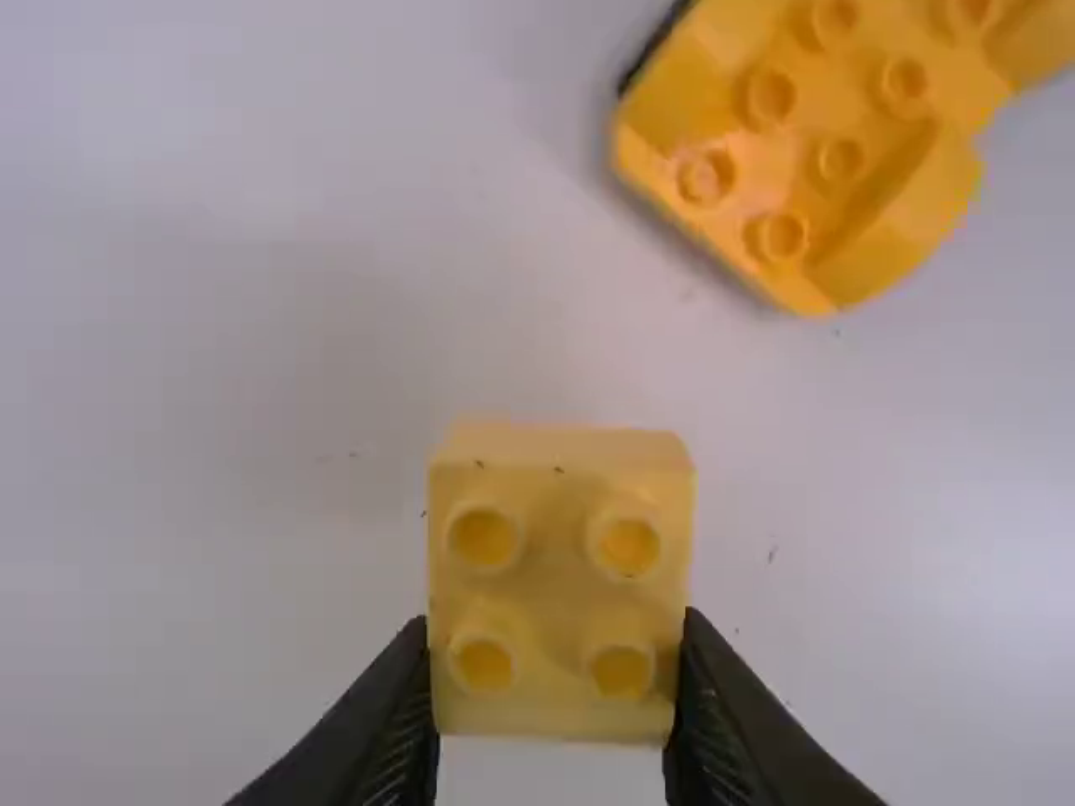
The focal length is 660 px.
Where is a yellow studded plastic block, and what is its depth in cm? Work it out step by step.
Pixel: (561, 524)
Endpoints: (430, 579), (685, 589)
Apparent span = √((685 - 430)² + (589 - 579)²) = 255 px
Physical span ≈ 3.1 cm
Depth = focal length · physical span / apparent span = 660 · 3.1 / 255 = 8.0 cm
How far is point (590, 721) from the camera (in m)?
0.083
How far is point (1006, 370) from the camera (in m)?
0.147
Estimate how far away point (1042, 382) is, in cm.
14.8
